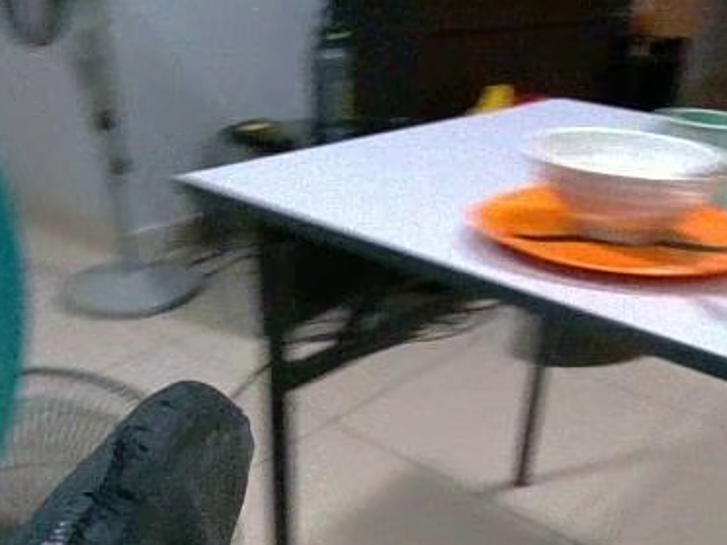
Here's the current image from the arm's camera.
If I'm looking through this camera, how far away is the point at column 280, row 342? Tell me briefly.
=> In this image, the depth of the point at column 280, row 342 is roughly 31.3 inches.
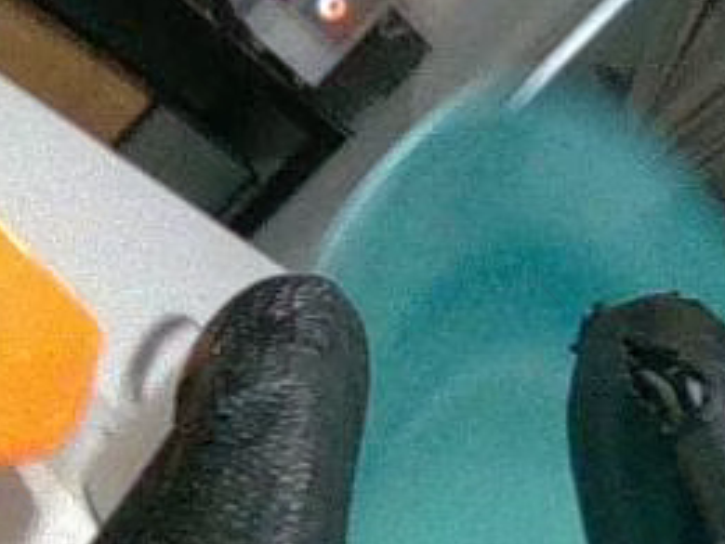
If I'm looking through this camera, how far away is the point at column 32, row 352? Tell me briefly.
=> In this image, the depth of the point at column 32, row 352 is roughly 15.6 inches.
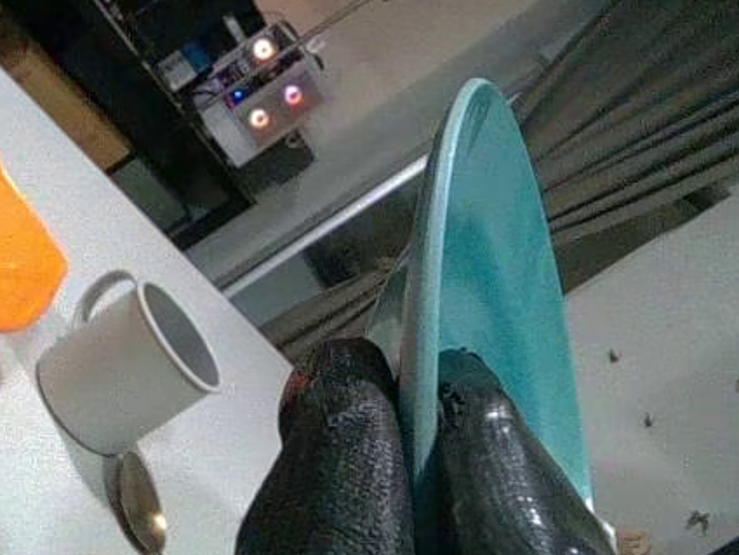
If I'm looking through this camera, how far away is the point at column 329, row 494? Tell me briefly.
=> In this image, the depth of the point at column 329, row 494 is roughly 2.4 inches.
